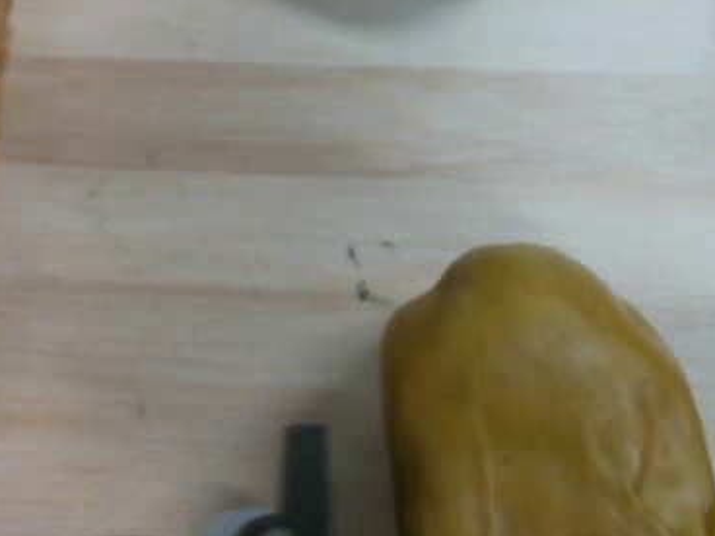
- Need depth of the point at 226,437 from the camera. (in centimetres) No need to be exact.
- 23 centimetres
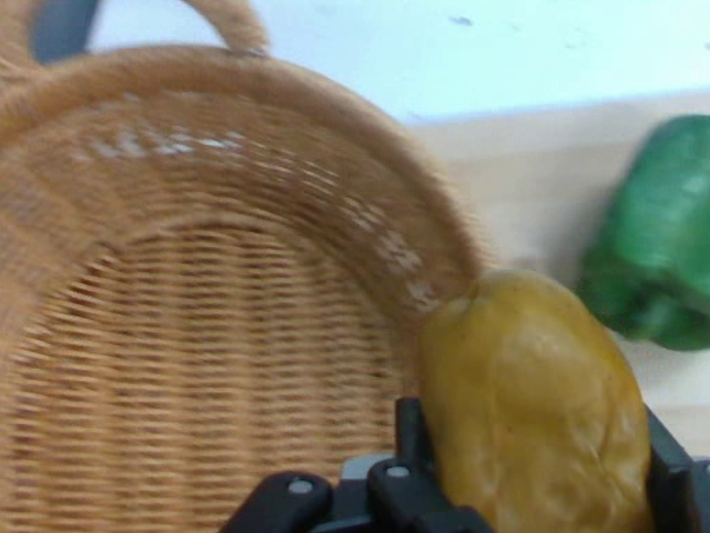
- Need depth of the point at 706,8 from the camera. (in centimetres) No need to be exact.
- 40 centimetres
